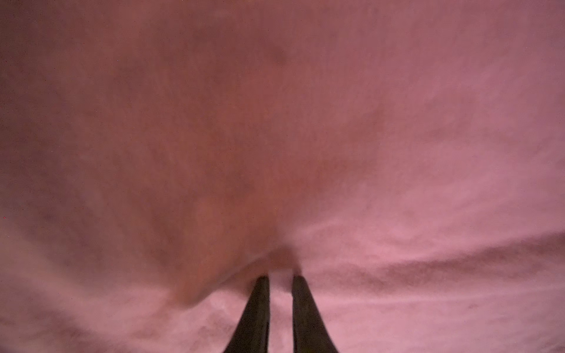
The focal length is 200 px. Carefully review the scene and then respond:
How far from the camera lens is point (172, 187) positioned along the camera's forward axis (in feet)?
0.24

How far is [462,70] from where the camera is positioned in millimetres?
67

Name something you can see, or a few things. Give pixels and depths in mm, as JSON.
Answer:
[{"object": "red cloth", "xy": [305, 122], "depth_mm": 69}]

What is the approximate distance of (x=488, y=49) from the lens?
6.6 cm

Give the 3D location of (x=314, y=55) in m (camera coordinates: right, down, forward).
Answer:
(0.010, -0.035, 0.061)

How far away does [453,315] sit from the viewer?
13.0 cm

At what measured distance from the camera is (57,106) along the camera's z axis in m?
0.06

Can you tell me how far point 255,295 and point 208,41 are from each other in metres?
0.08

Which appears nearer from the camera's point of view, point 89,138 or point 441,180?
point 89,138

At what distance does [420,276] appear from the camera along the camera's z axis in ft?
0.36

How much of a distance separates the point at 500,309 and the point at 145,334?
0.23 m

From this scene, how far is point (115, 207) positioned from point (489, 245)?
177mm

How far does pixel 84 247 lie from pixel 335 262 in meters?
0.11

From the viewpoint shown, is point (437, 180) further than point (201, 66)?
Yes

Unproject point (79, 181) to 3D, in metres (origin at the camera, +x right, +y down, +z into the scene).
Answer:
(-0.068, 0.002, 0.066)

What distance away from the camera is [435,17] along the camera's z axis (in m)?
0.06

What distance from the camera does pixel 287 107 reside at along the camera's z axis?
0.07m

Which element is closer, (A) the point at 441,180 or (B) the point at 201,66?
(B) the point at 201,66
